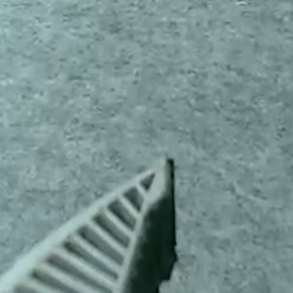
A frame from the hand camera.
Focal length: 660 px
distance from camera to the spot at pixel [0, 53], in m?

0.315 metres

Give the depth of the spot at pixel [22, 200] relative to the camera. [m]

0.266 metres

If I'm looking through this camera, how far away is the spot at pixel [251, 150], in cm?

28.4 centimetres

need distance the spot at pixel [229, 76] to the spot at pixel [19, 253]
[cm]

12.4 centimetres

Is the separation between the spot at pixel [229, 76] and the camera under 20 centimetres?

No

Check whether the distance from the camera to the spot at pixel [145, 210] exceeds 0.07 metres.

Yes

